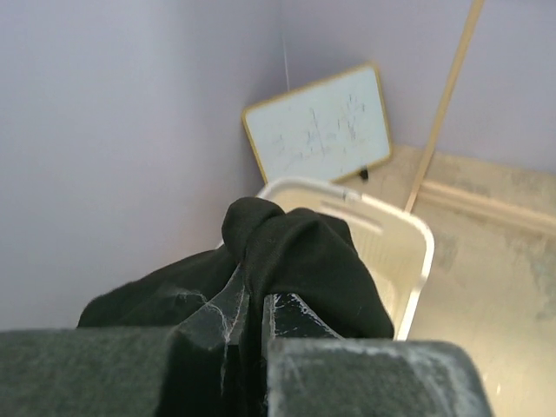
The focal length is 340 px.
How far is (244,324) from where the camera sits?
0.08 metres

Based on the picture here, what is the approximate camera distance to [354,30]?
2.135 feet

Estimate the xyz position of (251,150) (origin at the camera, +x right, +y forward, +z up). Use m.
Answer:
(-0.066, 0.719, 0.129)

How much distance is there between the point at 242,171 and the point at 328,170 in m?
0.19

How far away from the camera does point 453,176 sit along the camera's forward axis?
74.8cm

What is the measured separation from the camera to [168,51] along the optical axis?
0.43m

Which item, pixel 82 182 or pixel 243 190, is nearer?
pixel 82 182

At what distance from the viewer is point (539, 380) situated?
0.51 meters

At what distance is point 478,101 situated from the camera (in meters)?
0.67

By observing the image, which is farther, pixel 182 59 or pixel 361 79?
pixel 361 79

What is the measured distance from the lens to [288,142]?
0.70 metres

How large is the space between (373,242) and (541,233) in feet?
1.16

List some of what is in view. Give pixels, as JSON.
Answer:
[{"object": "black garment", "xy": [303, 260]}]

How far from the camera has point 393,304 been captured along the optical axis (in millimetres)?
590

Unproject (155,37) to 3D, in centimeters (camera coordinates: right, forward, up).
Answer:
(-15.6, 41.0, 21.3)

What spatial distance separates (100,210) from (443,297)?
0.56 meters

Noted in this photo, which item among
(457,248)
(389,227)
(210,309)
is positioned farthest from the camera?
(457,248)

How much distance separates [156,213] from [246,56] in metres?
0.33
